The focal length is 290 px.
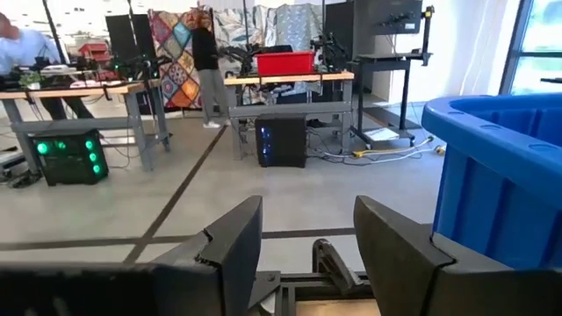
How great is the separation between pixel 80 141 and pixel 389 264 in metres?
2.98

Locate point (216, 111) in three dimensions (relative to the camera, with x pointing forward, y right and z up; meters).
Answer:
(4.880, -1.156, 0.858)

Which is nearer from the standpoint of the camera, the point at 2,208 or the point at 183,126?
the point at 2,208

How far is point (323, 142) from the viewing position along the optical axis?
3.11 m

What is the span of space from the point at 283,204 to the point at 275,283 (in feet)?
5.96

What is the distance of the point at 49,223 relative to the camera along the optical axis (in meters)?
1.97

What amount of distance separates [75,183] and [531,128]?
10.212 feet

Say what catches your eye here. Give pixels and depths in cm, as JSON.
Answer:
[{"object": "red box", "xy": [285, 61], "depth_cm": 265.1}, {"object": "patterned hanging cloth", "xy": [176, 39], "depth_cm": 466.2}]

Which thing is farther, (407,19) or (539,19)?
(539,19)

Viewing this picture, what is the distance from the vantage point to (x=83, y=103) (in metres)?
2.96

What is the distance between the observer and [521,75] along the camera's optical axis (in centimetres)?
368.2

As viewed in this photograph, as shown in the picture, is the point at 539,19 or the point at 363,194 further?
the point at 539,19

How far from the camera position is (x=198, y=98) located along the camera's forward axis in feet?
16.41

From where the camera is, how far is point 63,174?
8.207 ft

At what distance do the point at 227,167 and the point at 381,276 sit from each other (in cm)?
279.9

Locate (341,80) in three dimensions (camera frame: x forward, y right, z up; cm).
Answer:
(275.2, 55.7, 78.2)

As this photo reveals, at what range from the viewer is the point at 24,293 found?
0.04m

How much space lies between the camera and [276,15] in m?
4.67
